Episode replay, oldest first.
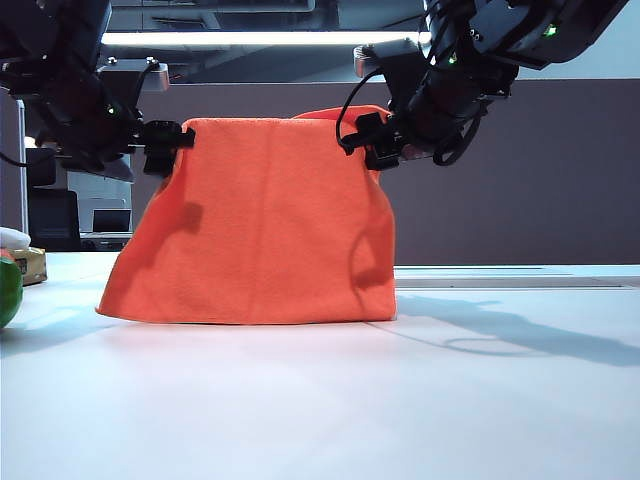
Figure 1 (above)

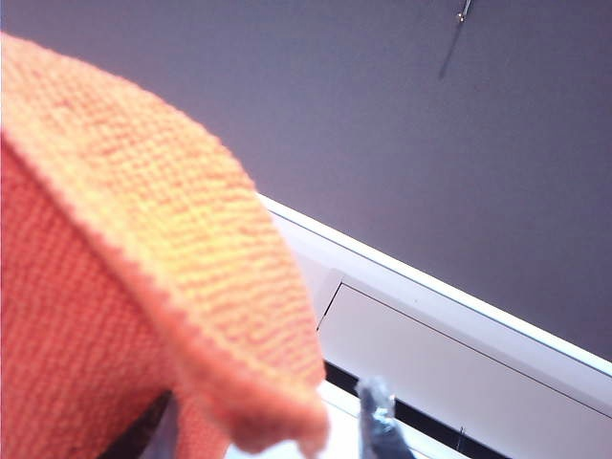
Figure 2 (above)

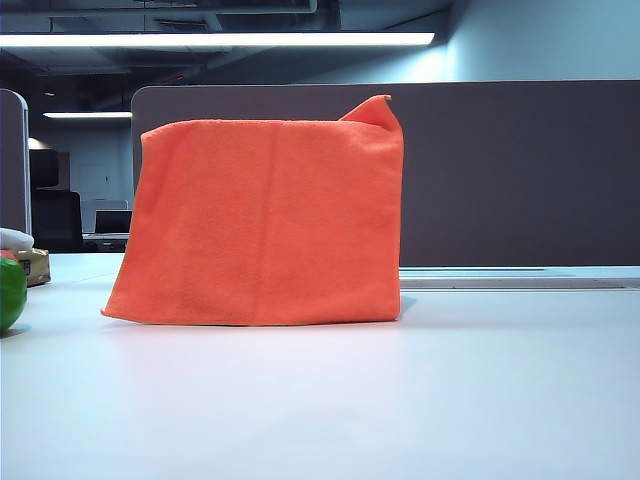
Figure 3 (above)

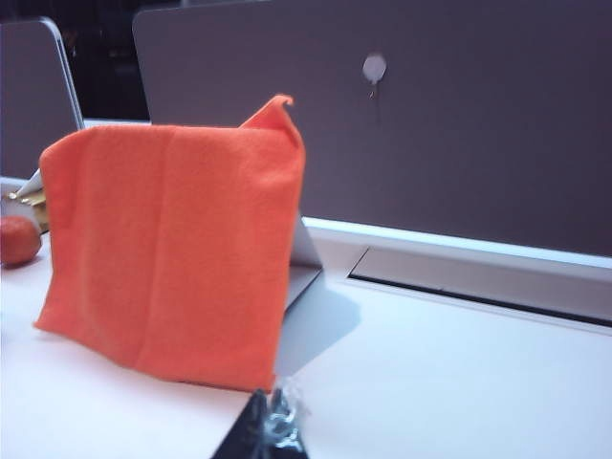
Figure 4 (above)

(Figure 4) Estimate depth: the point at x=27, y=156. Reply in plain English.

About 0.954 m from the camera.

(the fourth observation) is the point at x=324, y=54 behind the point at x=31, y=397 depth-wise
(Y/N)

Y

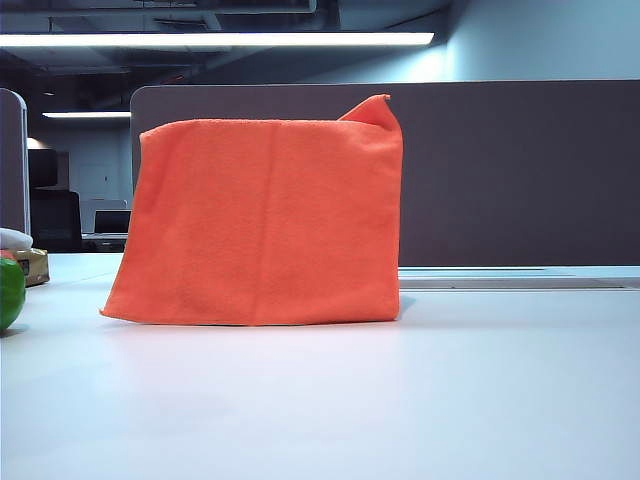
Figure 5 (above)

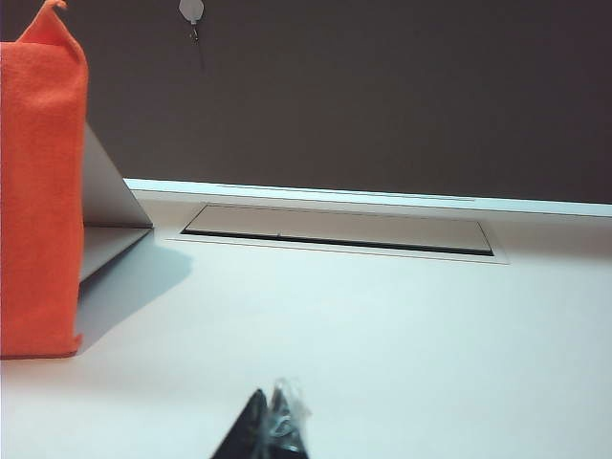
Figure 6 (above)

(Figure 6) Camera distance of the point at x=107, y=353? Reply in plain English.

It's 0.345 m away.

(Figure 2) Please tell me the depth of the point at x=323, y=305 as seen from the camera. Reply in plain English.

0.358 m, roughly.

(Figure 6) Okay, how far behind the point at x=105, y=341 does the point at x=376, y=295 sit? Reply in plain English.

Around 0.065 m, I think.

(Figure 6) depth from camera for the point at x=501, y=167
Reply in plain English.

It's roughly 0.578 m from the lens.

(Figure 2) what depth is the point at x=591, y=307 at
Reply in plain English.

The point at x=591, y=307 sits about 0.347 m away.

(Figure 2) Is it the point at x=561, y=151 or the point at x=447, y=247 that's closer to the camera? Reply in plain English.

The point at x=561, y=151 sits closer.

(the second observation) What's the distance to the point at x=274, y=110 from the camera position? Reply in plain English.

About 0.355 m.

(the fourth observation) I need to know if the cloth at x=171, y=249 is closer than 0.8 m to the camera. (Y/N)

Y

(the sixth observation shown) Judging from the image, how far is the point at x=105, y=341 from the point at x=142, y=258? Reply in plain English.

That's roughly 0.140 m.

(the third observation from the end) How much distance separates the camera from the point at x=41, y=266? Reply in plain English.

About 0.654 m from the camera.

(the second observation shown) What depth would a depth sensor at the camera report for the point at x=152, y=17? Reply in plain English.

Approximately 0.350 m.

